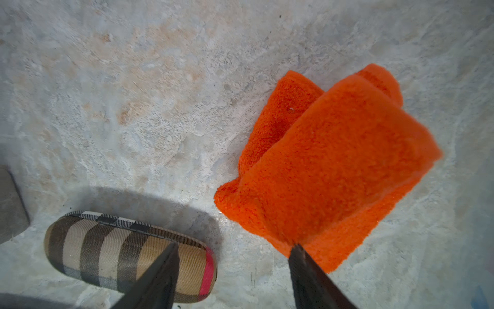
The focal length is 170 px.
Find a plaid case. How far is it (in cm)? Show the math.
Location: (100, 248)
Endpoints: (45, 235), (215, 278)
Apparent span = √((215 - 45)² + (278 - 235)²) = 175 px
Real span ≈ 16.0 cm
Depth = focal length × real span / apparent span = 170 × 16.0 / 175 = 15.5 cm
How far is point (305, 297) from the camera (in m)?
0.074
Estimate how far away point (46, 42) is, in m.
0.154
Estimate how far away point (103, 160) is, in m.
0.174
